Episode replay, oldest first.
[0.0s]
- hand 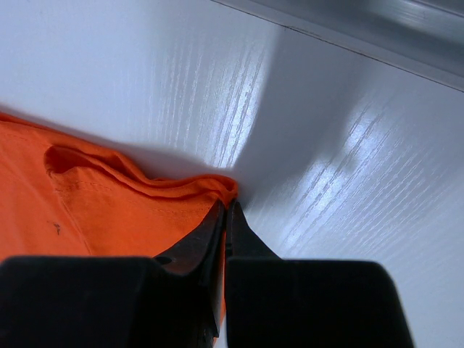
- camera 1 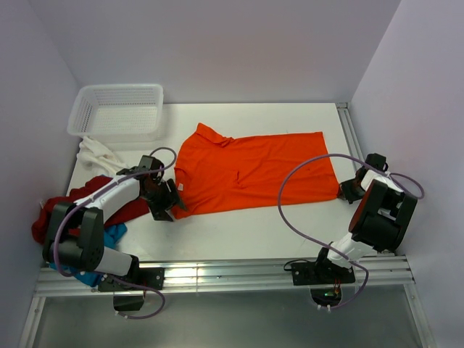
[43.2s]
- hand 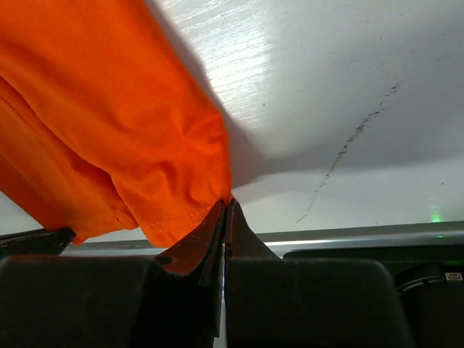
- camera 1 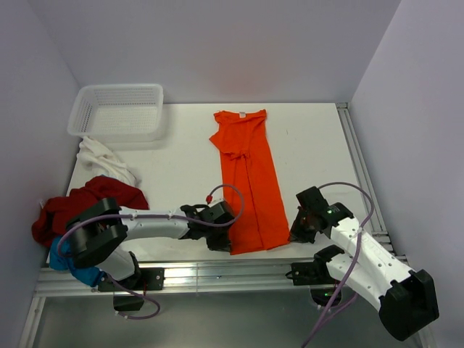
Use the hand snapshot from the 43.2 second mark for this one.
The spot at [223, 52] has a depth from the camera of 12.2 cm.
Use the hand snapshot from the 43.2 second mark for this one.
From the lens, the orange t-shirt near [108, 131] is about 16.3 cm away.
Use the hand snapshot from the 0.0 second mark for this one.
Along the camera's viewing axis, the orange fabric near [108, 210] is 16.9 cm out.
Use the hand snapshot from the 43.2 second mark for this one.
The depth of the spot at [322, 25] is 10.5 cm.
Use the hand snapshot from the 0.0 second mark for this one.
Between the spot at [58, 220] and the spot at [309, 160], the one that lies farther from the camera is the spot at [58, 220].
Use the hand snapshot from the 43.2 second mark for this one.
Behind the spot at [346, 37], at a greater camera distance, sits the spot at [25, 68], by 4.5 cm.
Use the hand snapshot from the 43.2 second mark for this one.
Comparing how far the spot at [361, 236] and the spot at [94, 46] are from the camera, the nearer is the spot at [94, 46].
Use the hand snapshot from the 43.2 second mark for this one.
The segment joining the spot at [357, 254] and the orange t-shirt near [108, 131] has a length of 16.7 cm.
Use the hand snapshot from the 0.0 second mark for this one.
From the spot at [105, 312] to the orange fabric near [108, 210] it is 15.3 cm.
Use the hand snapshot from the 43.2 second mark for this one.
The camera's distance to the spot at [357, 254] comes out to 17.7 cm.
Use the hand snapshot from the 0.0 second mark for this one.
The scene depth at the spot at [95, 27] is 11.0 cm.
